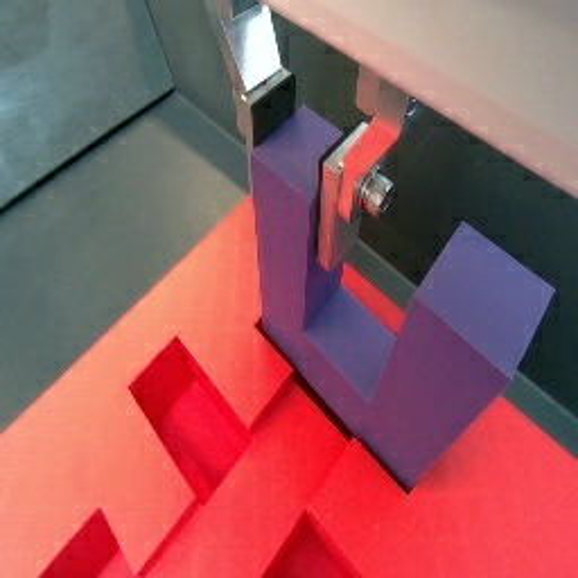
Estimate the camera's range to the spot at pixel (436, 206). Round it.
0.25 m
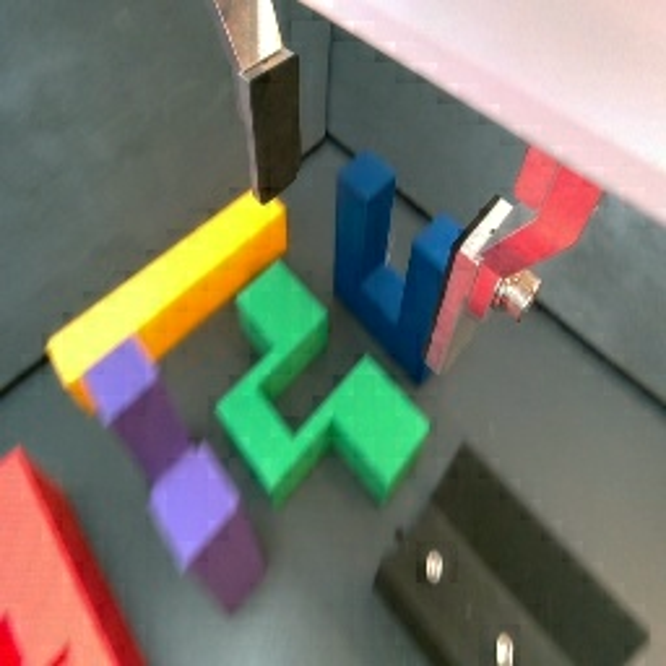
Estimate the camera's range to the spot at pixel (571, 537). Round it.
0.27 m
